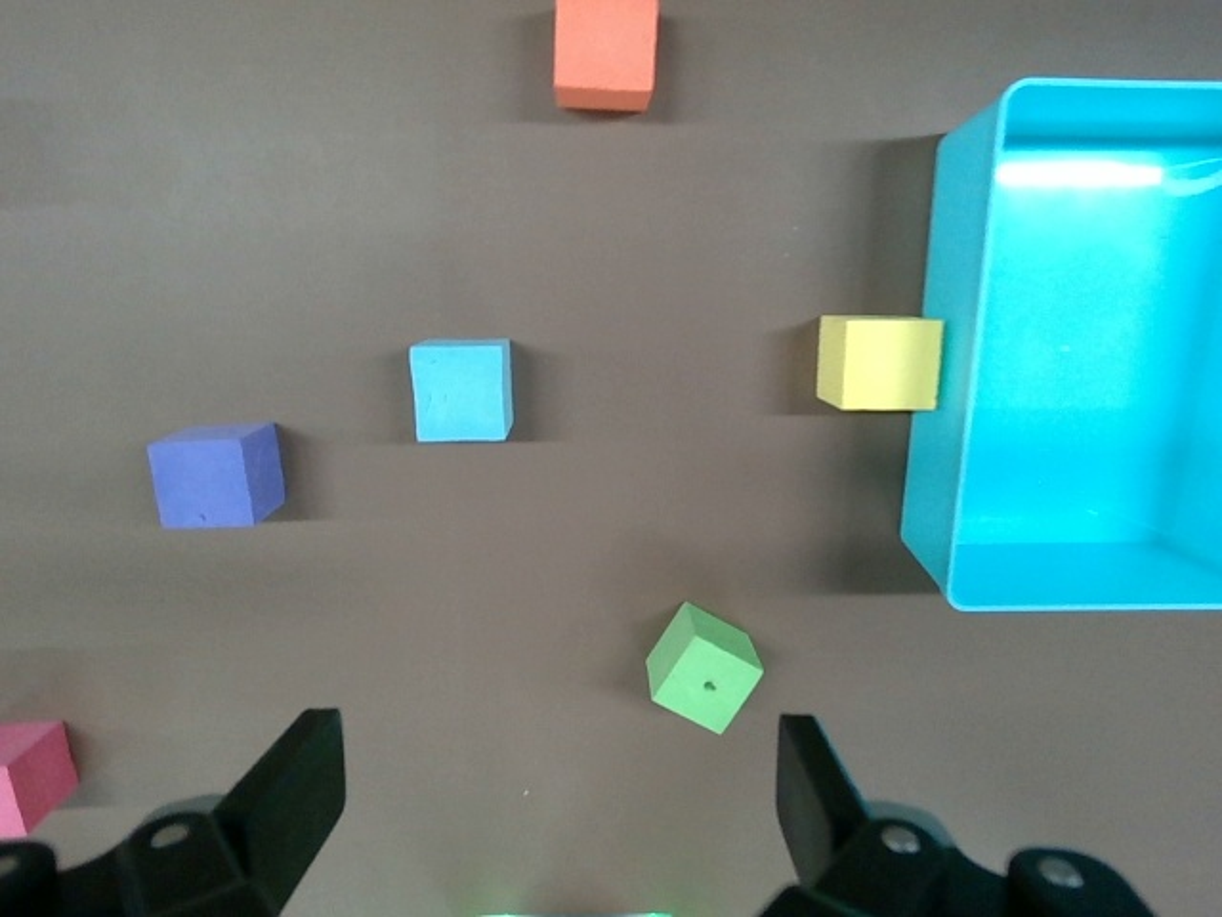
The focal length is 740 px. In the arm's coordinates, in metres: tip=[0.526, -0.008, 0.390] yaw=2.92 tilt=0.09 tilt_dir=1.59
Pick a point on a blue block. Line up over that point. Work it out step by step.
Blue block: pixel (218, 476)
Going straight down, the gripper lands at: (584, 434)
Error right in the picture ≈ -0.243 m
Error up in the picture ≈ -0.013 m
Picture right, in the arm's axes = (cos(yaw), sin(yaw)) = (cos(2.92), sin(2.92)) = (-0.976, 0.220)
Picture up, in the arm's axes = (-sin(yaw), cos(yaw)) = (-0.220, -0.976)
Move = error right × picture right + error up × picture up = -0.243 × (-0.976, 0.220) + (-0.013) × (-0.220, -0.976) = (0.240, -0.041) m
Target = tip + move = (0.526, -0.008) + (0.240, -0.041) = (0.766, -0.049) m
Length of the move = √(0.240² + (-0.041)²) = 0.243 m
Already lined up (within 0.02 m)? 0.243 ≥ 0.02, so no
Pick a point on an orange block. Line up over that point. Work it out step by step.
Orange block: pixel (604, 37)
Going straight down, the gripper lands at: (584, 434)
Error right in the picture ≈ 0.018 m
Error up in the picture ≈ 0.249 m
Picture right, in the arm's axes = (cos(yaw), sin(yaw)) = (cos(2.92), sin(2.92)) = (-0.976, 0.220)
Picture up, in the arm's axes = (-sin(yaw), cos(yaw)) = (-0.220, -0.976)
Move = error right × picture right + error up × picture up = 0.018 × (-0.976, 0.220) + 0.249 × (-0.220, -0.976) = (-0.072, -0.239) m
Target = tip + move = (0.526, -0.008) + (-0.072, -0.239) = (0.454, -0.247) m
Length of the move = √((-0.072)² + (-0.239)²) = 0.250 m
Already lined up (within 0.02 m)? 0.250 ≥ 0.02, so no
